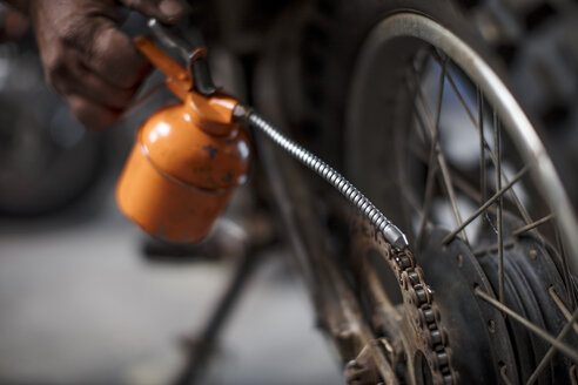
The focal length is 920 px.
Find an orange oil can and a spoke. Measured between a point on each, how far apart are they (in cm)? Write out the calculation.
Orange oil can: pixel (182, 160), depth ≈ 69.7 cm
Spoke: pixel (501, 208), depth ≈ 61.0 cm
Gap across the image ≈ 22.5 cm
Depth gap = 69.7 − 61.0 = 8.7 cm
Total distance = √(gap across the image² + depth gap²) = √(22.5² + 8.7²) = 24.1 cm
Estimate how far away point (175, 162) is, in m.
0.699
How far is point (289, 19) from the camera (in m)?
0.906
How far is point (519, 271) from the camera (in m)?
0.623
